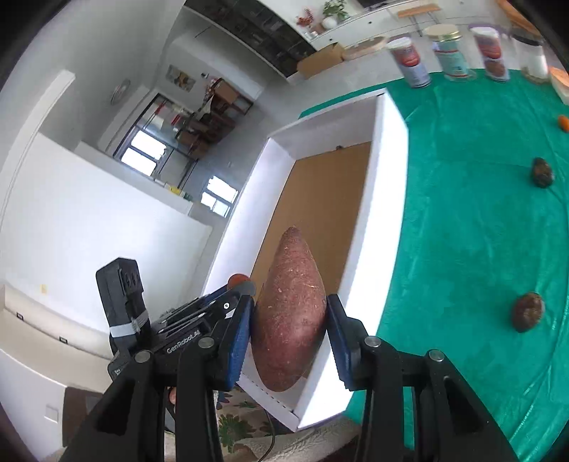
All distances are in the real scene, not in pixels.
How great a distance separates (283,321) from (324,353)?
12.0 cm

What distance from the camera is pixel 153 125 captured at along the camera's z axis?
377.6 cm

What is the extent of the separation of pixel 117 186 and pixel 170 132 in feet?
11.851

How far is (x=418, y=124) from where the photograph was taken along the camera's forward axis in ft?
1.012

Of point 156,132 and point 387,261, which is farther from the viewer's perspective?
point 156,132

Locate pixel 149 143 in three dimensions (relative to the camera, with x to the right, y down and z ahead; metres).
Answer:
(-3.217, -2.355, 3.933)

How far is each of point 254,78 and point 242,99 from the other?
55.2 cm

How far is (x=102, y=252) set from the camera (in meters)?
1.402

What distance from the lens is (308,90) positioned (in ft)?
7.044

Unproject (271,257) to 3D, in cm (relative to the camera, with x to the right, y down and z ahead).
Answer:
(-3.4, 2.7, 44.3)

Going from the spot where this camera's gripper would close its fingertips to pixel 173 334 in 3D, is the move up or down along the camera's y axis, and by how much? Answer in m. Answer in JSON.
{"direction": "down", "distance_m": 0.037}

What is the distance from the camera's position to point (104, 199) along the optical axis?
4.520 ft

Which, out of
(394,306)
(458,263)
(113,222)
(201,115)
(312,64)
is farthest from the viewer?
(201,115)

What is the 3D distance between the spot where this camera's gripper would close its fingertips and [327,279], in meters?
0.209

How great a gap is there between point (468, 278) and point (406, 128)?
29.2 cm

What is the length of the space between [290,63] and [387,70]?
5.885 feet

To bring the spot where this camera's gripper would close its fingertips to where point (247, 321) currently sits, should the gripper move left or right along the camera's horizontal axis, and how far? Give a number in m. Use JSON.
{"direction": "left", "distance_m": 0.021}

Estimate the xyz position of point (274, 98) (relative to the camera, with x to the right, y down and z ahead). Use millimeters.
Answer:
(-204, -2262, 2849)

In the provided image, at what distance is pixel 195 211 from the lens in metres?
2.977

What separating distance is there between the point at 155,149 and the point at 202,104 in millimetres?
1498

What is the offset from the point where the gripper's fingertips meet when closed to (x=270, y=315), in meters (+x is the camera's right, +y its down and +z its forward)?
(-0.009, -0.003, -0.030)

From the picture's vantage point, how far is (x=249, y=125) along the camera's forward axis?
3064 mm

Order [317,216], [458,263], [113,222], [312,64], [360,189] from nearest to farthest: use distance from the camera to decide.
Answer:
[458,263] → [360,189] → [317,216] → [113,222] → [312,64]

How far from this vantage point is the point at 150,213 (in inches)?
67.45

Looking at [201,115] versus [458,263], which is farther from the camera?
[201,115]

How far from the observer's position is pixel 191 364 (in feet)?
0.203

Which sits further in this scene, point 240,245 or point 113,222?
point 113,222
